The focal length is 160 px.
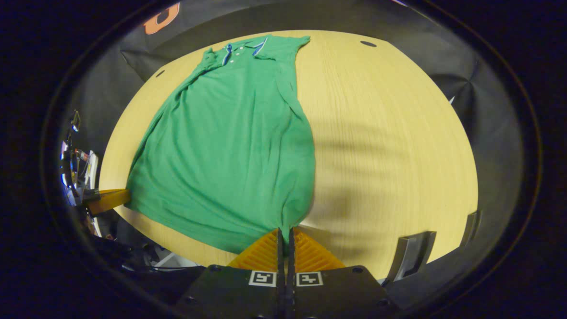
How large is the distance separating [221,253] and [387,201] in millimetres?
187

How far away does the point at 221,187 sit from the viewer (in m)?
0.155

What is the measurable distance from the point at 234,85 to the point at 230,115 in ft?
0.260

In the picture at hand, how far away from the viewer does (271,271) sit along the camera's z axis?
7.0 cm

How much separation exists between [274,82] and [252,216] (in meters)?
0.206

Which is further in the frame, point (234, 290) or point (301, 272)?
point (301, 272)

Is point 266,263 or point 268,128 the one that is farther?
point 268,128

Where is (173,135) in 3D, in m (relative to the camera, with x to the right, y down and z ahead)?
(-0.161, -0.045, 0.189)

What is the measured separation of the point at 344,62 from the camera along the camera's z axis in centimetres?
23.0

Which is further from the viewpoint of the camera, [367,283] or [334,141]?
[334,141]

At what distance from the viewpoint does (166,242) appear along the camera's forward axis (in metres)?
0.144

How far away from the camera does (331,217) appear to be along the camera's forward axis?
13.2cm

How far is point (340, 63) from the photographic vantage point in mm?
229

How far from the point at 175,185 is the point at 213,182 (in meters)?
0.058

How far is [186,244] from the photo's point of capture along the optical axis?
141 mm

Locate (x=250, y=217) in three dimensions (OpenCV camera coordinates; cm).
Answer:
(-3.2, 6.3, 14.0)

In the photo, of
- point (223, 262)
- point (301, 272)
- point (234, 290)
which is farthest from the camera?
point (223, 262)

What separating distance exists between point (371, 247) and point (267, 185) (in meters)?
0.126

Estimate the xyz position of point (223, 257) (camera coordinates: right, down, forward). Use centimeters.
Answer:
(-6.7, 11.8, 13.1)

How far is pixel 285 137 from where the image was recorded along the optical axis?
0.168 meters

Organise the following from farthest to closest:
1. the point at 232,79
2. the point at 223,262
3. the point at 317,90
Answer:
the point at 232,79 > the point at 317,90 > the point at 223,262

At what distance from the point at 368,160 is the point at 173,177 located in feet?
0.744

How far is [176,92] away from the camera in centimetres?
23.3
